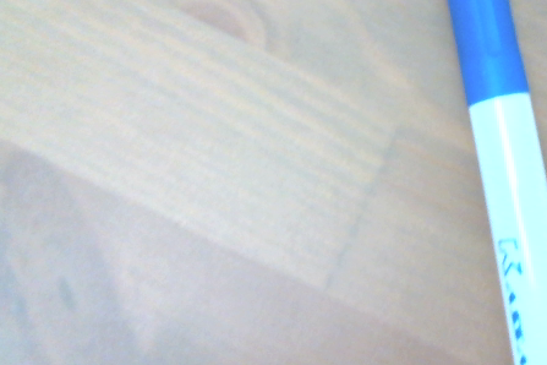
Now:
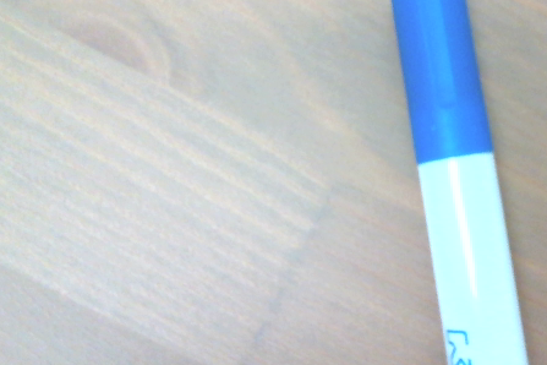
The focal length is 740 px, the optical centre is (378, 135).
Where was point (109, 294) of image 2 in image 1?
[222, 221]
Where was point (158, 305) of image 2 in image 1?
[262, 229]
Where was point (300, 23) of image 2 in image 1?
out of view
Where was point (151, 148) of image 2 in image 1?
[250, 103]
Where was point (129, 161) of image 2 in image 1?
[232, 113]
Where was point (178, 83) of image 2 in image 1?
[269, 50]
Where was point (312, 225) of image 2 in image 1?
[383, 162]
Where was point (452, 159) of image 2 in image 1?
[498, 98]
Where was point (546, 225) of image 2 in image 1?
out of view
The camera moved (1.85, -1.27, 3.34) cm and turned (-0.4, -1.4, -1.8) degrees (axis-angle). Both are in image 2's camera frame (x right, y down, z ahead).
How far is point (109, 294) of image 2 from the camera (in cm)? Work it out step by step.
In image 1: (222, 221)
Lens distortion: small
Corrected for the turn = (222, 221) rotated by (0.4, 1.4, 1.8) degrees = (238, 211)
Disparity in x = 238 − 109 = 129 px
Pixels from centre = 238 − 378 = -140 px
Depth = (focal length × move right − pixels from centre × move ahead) ÷ disparity = (740 × 1.85 − (-140) × 3.34) ÷ 129 = (1369 − (-467.6)) ÷ 129 = 1836.6 ÷ 129 = 14.2 cm
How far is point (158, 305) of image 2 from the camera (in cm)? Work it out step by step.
In image 1: (262, 229)
Lens distortion: small
Corrected for the turn = (262, 229) rotated by (0.4, 1.4, 1.8) degrees = (278, 220)
Disparity in x = 278 − 158 = 120 px
Pixels from centre = 278 − 378 = -100 px
Depth = (focal length × move right − pixels from centre × move ahead) ÷ disparity = (740 × 1.85 − (-100) × 3.34) ÷ 120 = (1369 − (-334)) ÷ 120 = 1703 ÷ 120 = 14.2 cm
